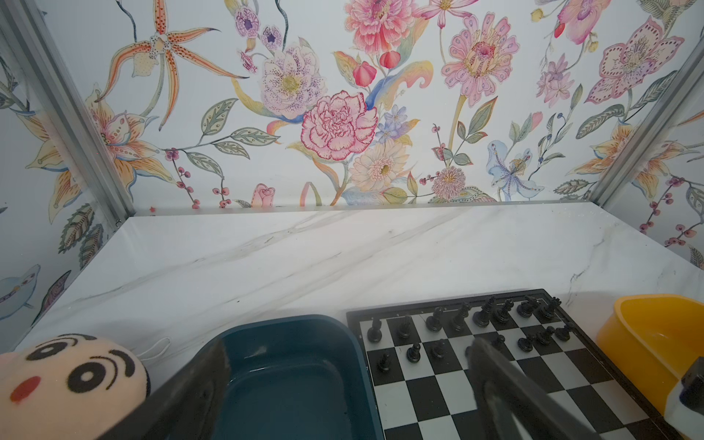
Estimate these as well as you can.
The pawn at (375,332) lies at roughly 30 cm from the camera.
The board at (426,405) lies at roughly 26 cm from the camera.
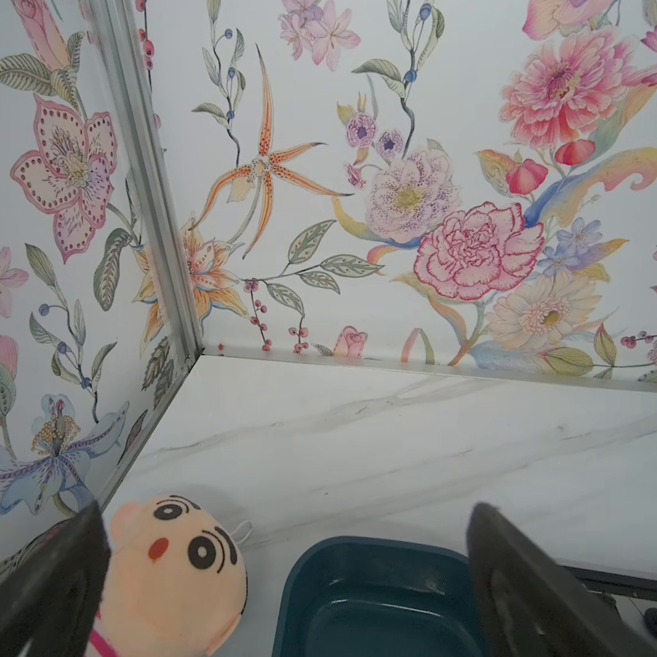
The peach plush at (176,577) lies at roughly 28 cm from the camera.
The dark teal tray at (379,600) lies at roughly 32 cm from the camera.
